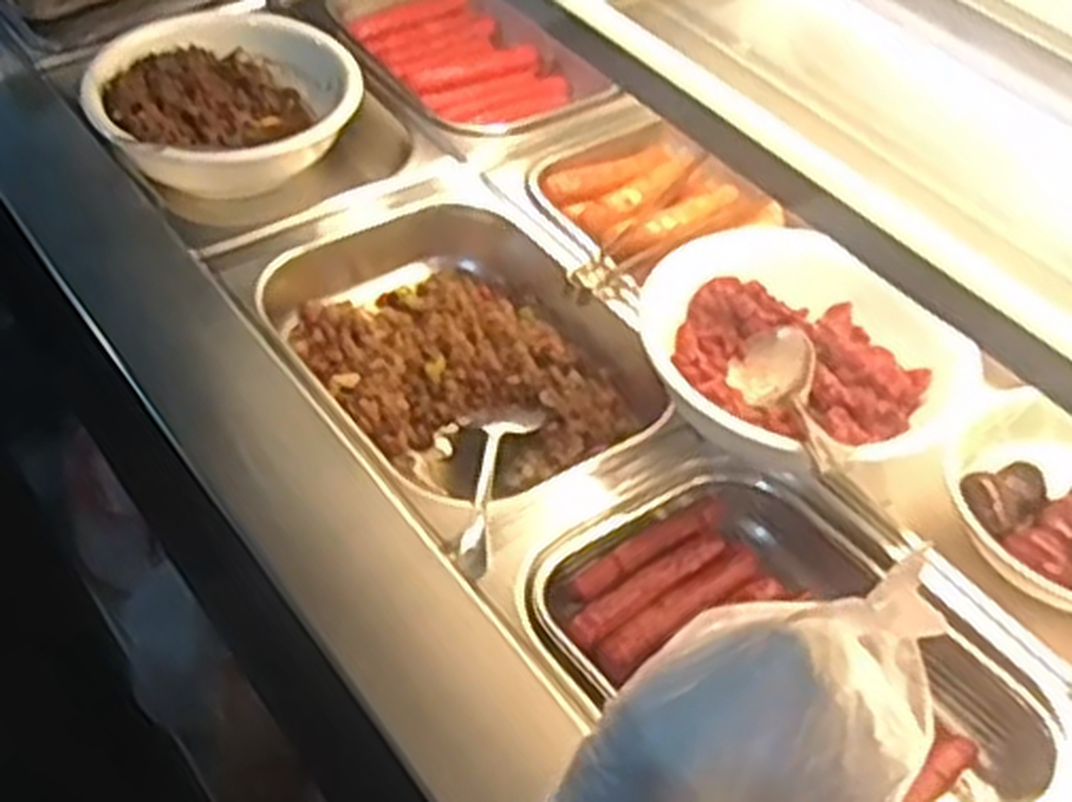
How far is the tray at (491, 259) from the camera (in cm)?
97.8
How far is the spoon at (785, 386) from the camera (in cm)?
80.2
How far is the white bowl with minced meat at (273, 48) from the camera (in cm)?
115.7
